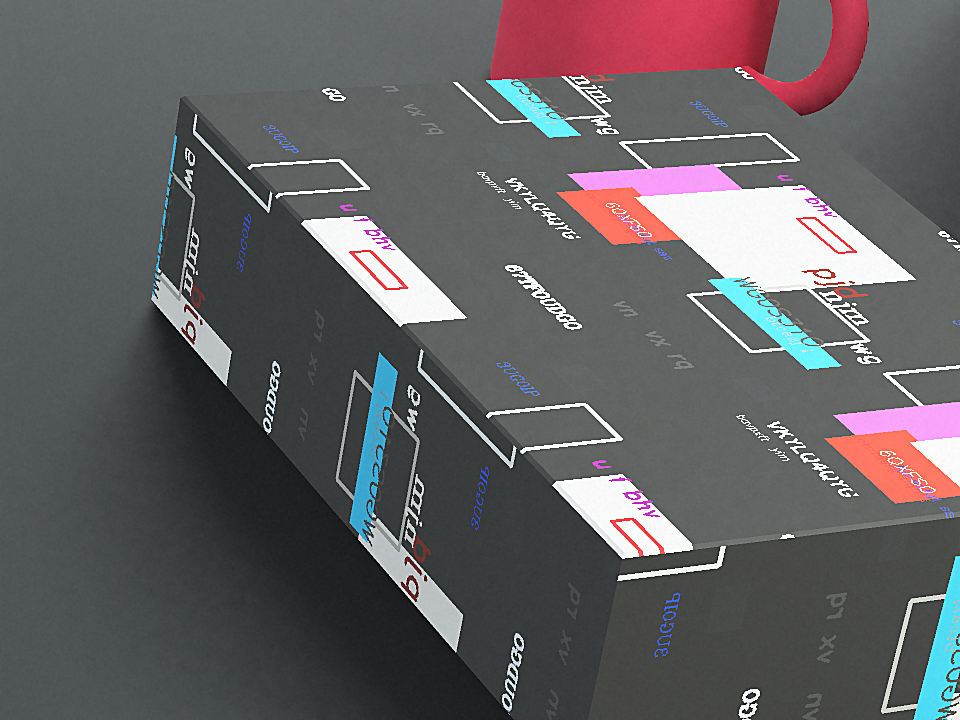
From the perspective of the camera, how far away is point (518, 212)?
0.886 metres

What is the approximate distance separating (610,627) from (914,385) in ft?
0.387

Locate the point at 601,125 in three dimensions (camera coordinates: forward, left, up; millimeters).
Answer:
(940, -30, 58)

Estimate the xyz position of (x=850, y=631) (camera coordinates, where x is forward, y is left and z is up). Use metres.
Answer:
(0.790, -0.077, -0.057)

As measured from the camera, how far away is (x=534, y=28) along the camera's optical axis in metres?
1.075

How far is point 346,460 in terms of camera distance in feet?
2.795

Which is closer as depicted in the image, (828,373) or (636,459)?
(636,459)

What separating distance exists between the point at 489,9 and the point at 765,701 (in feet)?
1.341

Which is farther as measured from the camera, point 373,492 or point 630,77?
point 630,77

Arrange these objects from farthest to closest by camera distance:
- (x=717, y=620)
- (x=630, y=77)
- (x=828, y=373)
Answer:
(x=630, y=77), (x=828, y=373), (x=717, y=620)

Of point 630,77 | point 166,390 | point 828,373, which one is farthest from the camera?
point 630,77

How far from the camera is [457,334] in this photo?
0.824 metres

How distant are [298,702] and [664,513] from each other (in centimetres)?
8.7

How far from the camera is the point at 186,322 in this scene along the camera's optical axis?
921mm

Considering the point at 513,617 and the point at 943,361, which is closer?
the point at 513,617

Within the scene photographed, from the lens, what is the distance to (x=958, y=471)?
0.805 metres

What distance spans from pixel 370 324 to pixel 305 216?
4.1 cm

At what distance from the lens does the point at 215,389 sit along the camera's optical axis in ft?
2.965

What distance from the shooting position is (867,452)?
0.806 m

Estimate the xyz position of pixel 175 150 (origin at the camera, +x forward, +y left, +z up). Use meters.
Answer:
(0.919, 0.074, 0.051)

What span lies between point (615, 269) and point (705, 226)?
1.53 inches

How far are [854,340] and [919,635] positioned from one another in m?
0.083

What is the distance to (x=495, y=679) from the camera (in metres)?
0.799
